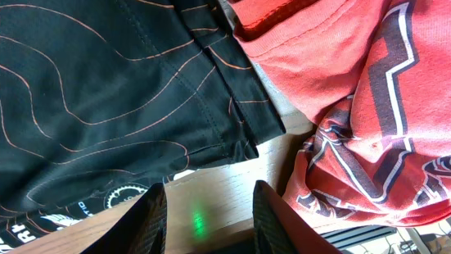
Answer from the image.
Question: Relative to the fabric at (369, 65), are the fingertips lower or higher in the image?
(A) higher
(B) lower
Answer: B

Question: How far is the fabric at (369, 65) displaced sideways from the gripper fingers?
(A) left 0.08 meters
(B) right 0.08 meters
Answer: B

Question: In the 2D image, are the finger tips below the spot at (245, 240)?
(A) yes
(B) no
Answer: B

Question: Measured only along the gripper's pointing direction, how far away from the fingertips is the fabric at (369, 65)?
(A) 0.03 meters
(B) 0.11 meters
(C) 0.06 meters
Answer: C

